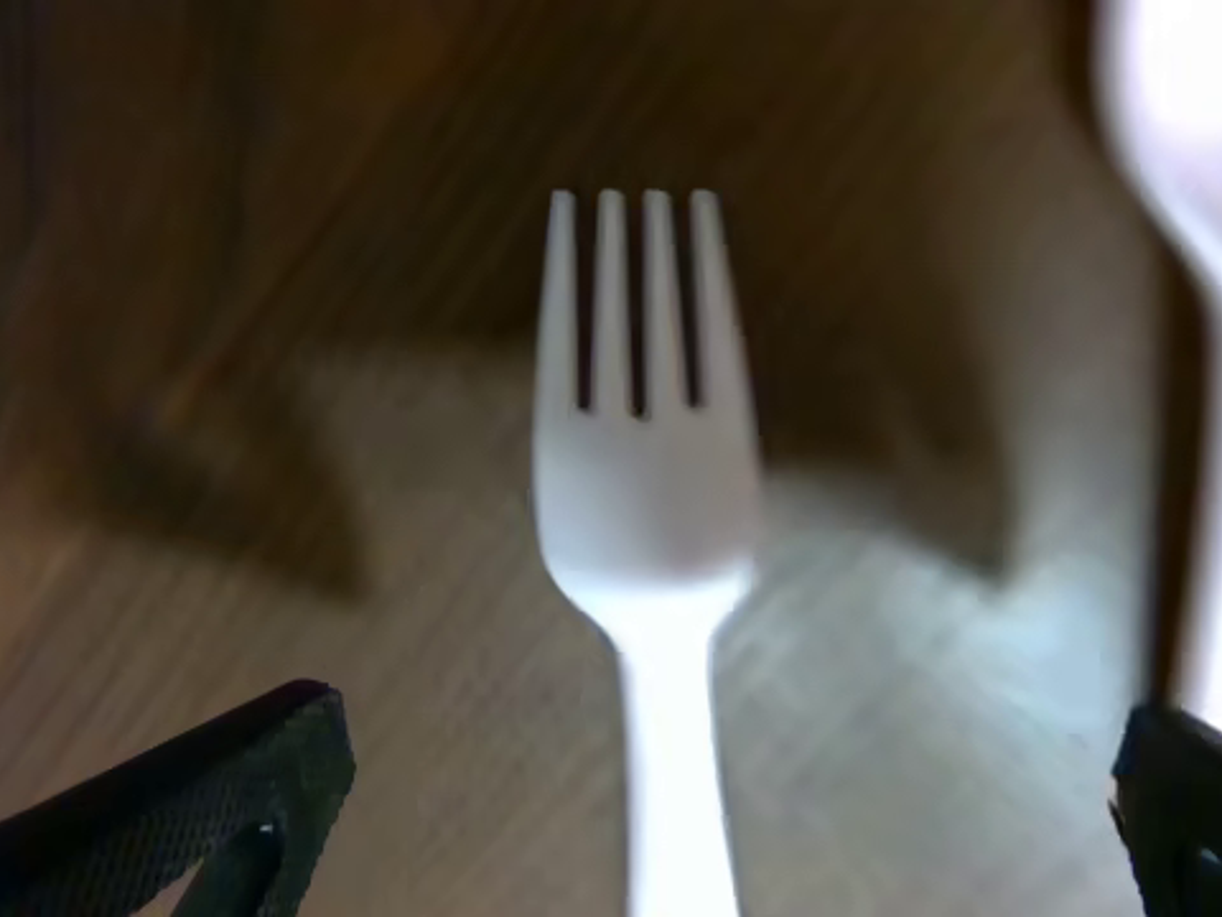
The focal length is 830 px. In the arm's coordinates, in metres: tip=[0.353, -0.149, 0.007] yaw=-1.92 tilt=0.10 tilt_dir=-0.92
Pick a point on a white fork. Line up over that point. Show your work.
White fork: at (645, 510)
Spot straight below the gripper: (717, 656)
Offset right in the image ≈ -0.009 m
Offset up in the image ≈ 0.028 m
Image right, in the arm's axes = (cos(yaw), sin(yaw)) = (cos(-1.92), sin(-1.92)) = (-0.342, -0.940)
Image up, in the arm's axes = (-sin(yaw), cos(yaw)) = (0.940, -0.342)
Move = offset right * image right + offset up * image up = -0.009 * (-0.342, -0.940) + 0.028 * (0.940, -0.342) = (0.029, -0.001) m
Goal = tip + move = (0.353, -0.149) + (0.029, -0.001) = (0.382, -0.150) m
Distance to move = sqrt(0.029^2 + (-0.001)^2) = 0.029 m
Lined up before moving (within 0.02 m)? 0.029 >= 0.02, so no
